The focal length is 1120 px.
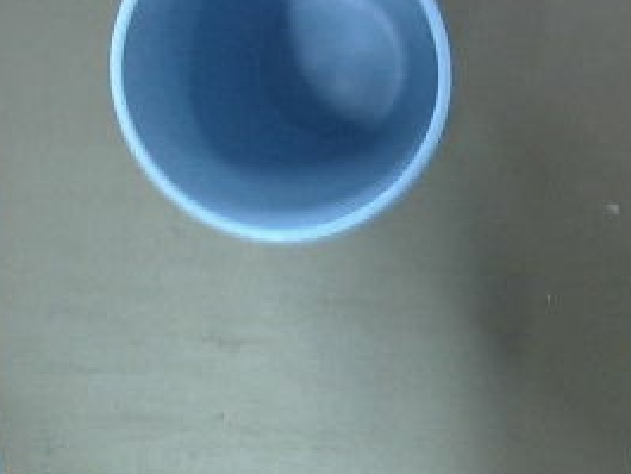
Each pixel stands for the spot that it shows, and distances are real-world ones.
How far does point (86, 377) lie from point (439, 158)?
0.146m

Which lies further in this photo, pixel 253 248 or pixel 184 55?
pixel 253 248

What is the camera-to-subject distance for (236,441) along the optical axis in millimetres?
394

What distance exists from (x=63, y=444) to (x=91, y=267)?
2.63 inches

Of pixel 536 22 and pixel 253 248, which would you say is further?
pixel 253 248

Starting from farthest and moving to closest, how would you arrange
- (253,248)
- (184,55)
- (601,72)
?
(253,248) → (601,72) → (184,55)

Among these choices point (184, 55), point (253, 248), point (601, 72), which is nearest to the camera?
point (184, 55)

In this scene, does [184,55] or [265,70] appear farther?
[265,70]

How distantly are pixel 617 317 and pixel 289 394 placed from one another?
116mm

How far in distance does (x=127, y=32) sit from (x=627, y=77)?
0.552ft

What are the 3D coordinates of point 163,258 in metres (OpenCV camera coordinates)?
(-0.052, 0.008, 0.385)

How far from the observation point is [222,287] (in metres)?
0.385

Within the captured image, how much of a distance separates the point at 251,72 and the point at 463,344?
114 millimetres

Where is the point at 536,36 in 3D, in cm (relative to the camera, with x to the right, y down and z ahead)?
(7.0, -6.3, 35.7)

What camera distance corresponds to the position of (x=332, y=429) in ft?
1.274

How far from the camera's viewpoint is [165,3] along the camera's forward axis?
0.285 metres

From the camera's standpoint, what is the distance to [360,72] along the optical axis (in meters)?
0.366

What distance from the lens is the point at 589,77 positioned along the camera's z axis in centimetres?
35.7

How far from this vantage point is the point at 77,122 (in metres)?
0.381

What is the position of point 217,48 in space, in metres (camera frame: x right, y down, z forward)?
(-0.029, -0.056, 0.347)

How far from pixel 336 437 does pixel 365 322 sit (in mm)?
43

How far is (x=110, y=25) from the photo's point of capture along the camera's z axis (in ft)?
1.228

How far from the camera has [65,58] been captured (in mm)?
378
